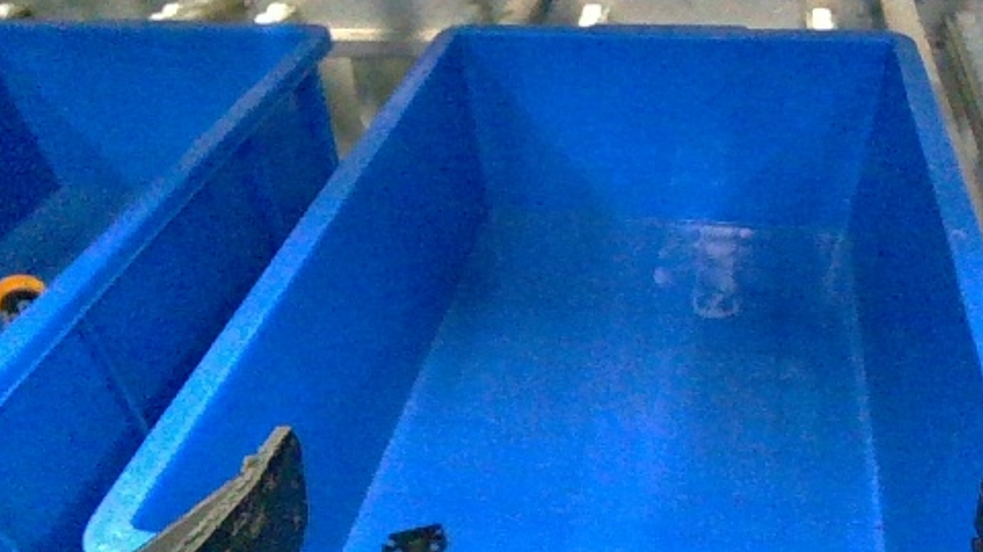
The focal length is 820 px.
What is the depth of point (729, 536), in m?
0.482
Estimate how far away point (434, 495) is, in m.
0.513
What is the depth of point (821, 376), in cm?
58.7
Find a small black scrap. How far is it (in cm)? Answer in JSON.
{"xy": [417, 548], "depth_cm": 48.3}
